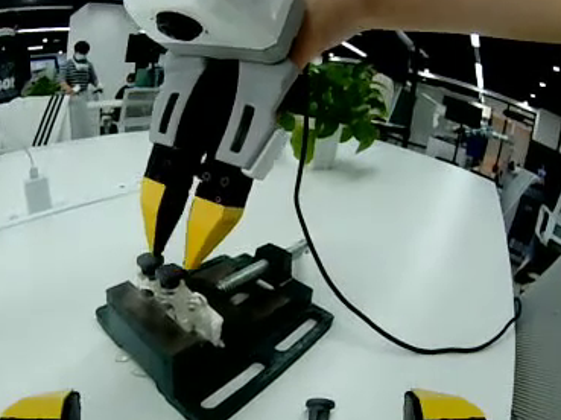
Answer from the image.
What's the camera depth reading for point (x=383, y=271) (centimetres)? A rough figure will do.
approx. 37 centimeters
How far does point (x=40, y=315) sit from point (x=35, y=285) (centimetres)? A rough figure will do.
approx. 5 centimeters
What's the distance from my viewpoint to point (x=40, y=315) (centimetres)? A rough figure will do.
approx. 20 centimeters
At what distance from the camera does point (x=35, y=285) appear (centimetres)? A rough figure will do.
approx. 24 centimeters
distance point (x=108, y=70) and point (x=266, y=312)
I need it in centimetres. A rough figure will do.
approx. 605 centimeters
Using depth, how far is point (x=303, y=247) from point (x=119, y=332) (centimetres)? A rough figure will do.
approx. 19 centimeters
